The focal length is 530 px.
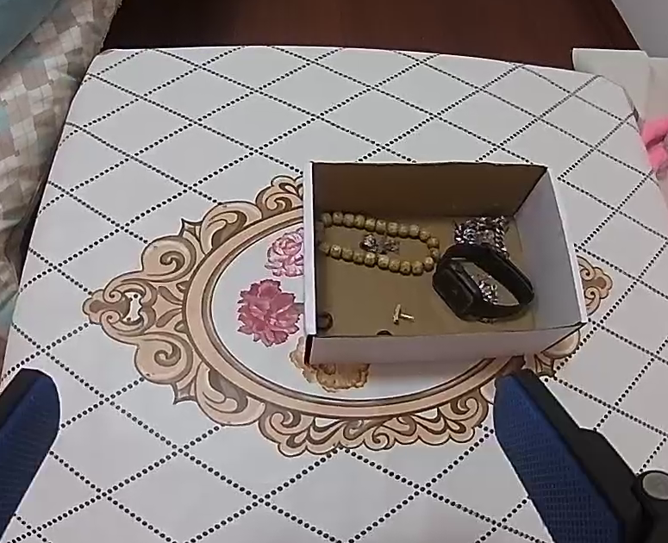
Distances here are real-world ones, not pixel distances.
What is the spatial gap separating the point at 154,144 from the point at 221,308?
159 mm

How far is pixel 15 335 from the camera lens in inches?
13.50

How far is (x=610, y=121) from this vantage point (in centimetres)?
46.8

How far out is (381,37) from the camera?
109.3 centimetres

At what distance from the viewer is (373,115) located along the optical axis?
1.461ft

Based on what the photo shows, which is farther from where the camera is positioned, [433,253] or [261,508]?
[433,253]

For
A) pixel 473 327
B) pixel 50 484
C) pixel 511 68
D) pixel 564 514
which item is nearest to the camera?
pixel 564 514

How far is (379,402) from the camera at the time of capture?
35.1cm

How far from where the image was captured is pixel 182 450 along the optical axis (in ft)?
1.071

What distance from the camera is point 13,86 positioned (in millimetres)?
413

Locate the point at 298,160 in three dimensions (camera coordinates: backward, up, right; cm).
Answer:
(-42.0, 8.9, -2.8)

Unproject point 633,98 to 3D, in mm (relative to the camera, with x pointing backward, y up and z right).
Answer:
(-810, 292, 549)

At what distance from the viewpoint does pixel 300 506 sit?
12.58 inches

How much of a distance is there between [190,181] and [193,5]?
90.7cm

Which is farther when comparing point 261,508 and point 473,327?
point 473,327

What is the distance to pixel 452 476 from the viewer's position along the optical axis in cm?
33.4

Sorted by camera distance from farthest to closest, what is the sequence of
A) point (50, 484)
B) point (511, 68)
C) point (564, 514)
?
point (511, 68) > point (50, 484) > point (564, 514)

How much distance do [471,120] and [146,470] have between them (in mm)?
387

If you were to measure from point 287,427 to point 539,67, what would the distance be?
16.48 inches

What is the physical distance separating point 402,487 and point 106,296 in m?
0.247

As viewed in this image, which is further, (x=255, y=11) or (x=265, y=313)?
(x=255, y=11)

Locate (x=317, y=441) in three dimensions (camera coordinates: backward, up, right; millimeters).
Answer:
(-337, -112, -9)

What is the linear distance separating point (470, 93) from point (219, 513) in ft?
1.337
